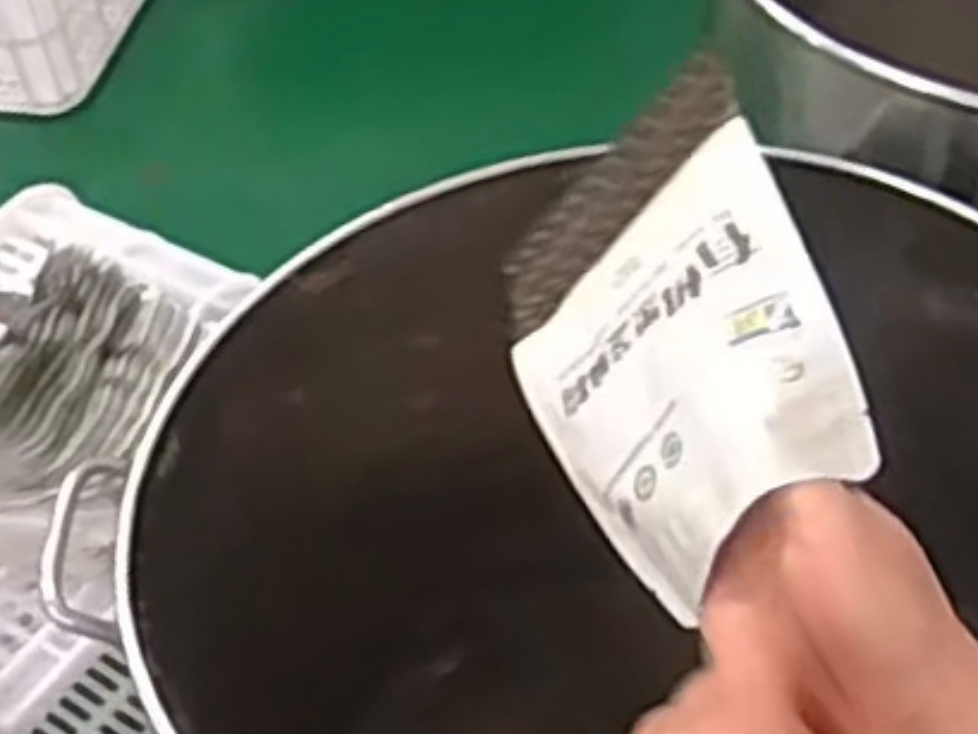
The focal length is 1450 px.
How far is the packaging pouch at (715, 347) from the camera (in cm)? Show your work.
Opposite edges: (646, 111), (864, 485)
True span ≈ 16.6 cm
Apparent span = √((864 − 646)² + (485 − 111)²) = 433 px
Distance = focal length × true span / apparent span = 1450 × 16.6 / 433 = 55.6 cm
